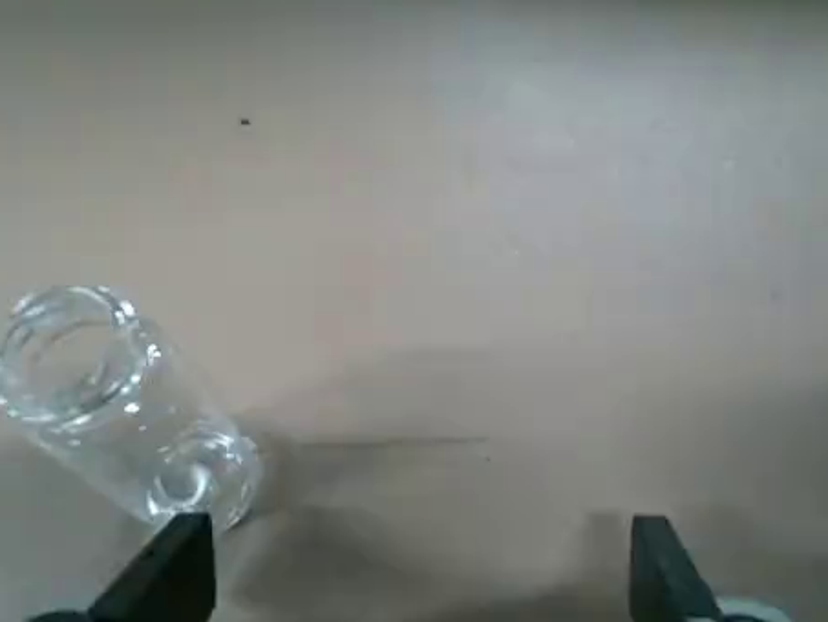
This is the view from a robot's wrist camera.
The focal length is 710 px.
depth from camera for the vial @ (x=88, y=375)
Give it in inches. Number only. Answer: 5.3
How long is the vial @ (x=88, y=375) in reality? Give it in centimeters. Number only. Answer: 6.6
